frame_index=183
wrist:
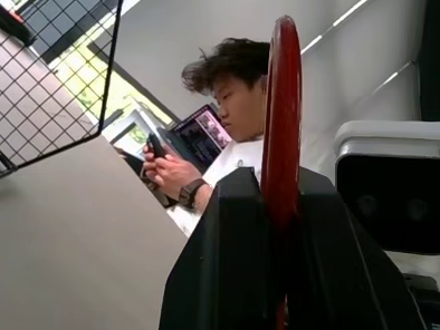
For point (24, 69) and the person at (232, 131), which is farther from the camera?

person at (232, 131)

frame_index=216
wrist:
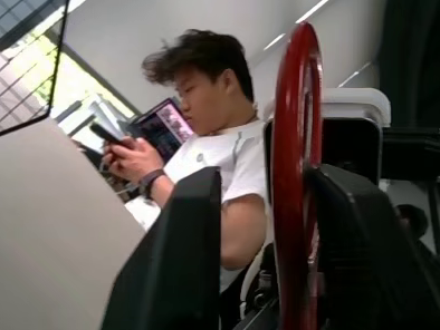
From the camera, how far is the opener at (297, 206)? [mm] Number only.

85

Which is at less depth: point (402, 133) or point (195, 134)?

point (402, 133)

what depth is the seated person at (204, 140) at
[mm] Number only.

1010

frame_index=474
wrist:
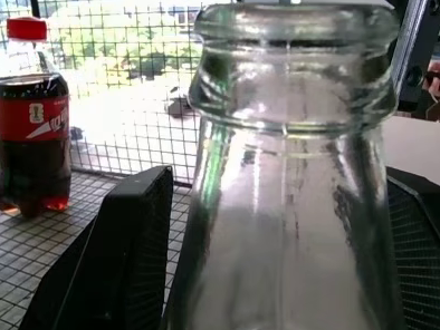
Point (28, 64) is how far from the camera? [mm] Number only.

344

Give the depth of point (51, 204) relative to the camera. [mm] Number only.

380

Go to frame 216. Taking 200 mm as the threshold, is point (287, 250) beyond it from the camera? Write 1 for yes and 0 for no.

0

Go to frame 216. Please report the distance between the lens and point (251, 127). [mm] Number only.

990

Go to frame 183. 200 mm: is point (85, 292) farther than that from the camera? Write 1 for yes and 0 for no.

1

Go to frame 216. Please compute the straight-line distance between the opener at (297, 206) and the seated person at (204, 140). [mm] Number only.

928

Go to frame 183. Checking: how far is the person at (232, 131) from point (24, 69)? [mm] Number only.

530

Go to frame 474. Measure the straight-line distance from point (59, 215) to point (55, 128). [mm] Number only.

76

